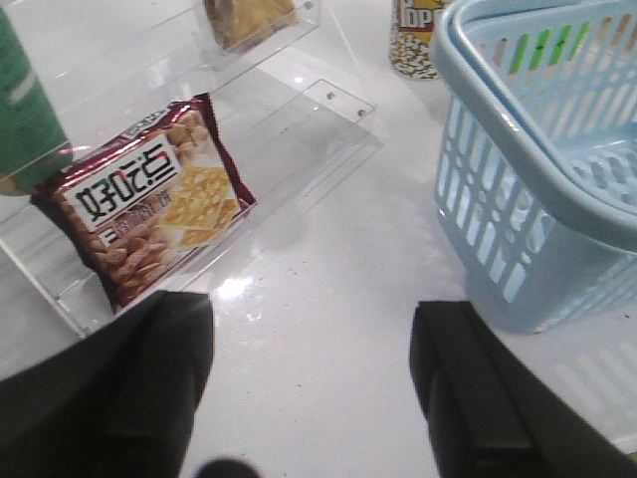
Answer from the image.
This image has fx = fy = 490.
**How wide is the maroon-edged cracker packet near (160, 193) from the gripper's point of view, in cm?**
13.7cm

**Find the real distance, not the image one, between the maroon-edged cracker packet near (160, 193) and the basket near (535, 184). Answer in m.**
0.262m

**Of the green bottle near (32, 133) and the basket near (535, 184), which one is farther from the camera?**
The green bottle

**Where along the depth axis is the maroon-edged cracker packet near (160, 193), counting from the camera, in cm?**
37.4cm

